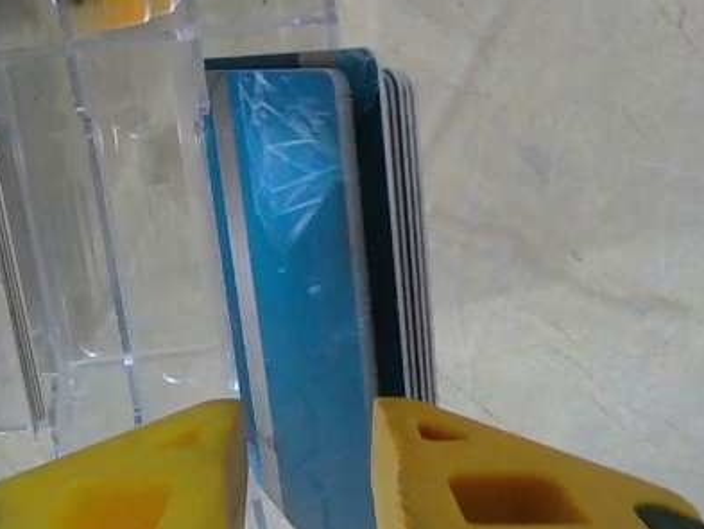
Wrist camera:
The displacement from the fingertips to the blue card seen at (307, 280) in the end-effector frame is 0.0cm to the left, 1.1cm up and 2.0cm forward.
